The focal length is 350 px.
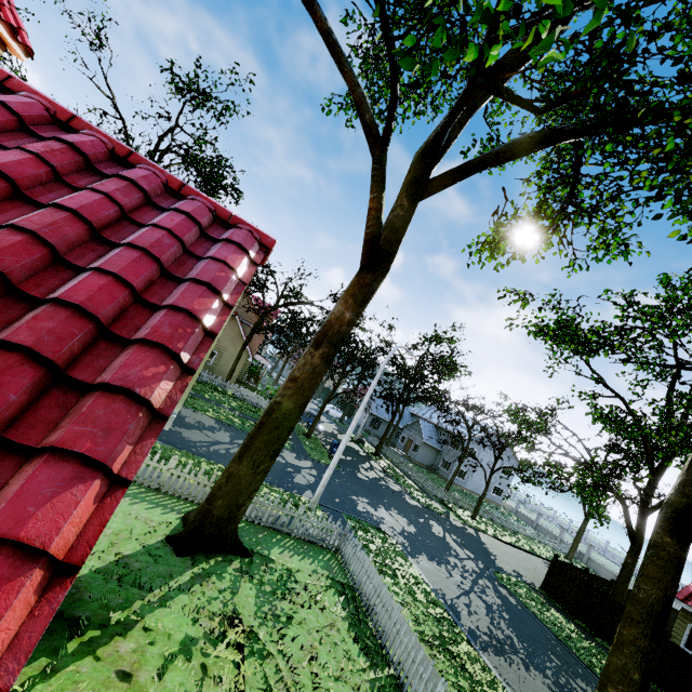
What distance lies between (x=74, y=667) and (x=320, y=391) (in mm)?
62678

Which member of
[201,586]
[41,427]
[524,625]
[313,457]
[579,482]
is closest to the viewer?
[41,427]

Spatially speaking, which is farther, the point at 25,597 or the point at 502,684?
the point at 502,684

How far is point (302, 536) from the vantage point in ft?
40.4

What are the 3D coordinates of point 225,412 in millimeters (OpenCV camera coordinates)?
(-8286, 4570, 23781)

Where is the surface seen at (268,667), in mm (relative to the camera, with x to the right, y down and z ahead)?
(-1483, 6170, 6637)

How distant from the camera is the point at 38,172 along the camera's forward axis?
2.79m

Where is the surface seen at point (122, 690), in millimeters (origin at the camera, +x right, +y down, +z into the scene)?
(-3277, 5054, 5078)

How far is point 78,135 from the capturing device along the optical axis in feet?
11.0

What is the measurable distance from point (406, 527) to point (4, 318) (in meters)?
21.4

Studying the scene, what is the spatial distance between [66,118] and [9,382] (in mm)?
3099

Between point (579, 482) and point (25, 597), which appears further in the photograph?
point (579, 482)

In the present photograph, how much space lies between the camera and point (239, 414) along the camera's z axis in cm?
2519

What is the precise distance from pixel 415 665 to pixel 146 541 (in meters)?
6.88

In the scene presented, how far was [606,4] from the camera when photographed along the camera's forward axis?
273 centimetres

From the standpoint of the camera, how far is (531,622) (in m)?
15.8

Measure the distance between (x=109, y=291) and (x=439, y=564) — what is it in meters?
19.2

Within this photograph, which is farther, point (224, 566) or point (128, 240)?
point (224, 566)

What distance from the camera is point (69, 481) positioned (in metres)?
1.70

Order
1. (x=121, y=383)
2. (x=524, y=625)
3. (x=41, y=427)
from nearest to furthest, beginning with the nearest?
(x=41, y=427), (x=121, y=383), (x=524, y=625)

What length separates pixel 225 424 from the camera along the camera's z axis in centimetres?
2167

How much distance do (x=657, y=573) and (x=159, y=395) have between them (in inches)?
394

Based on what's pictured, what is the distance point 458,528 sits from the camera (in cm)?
2595
